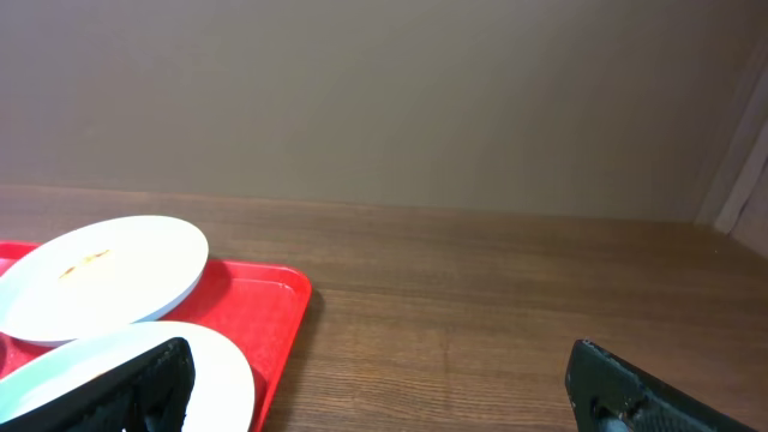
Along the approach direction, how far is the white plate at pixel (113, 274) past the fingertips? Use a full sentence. In the gripper's forward direction, the gap from the tips to the white plate at pixel (113, 274) measures 26.7 centimeters.
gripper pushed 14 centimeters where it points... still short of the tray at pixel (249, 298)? Yes.
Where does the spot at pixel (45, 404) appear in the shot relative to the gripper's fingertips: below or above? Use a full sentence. The spot at pixel (45, 404) appears below the gripper's fingertips in the shot.
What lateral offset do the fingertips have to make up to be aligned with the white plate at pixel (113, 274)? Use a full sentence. To line the gripper up with the white plate at pixel (113, 274), it needs to move 28.1 centimeters to the left.
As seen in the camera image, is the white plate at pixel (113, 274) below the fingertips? No.
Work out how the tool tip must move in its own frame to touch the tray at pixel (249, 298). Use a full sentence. Go 13.5 centimeters to the left, 16.9 centimeters down and 25.0 centimeters forward.
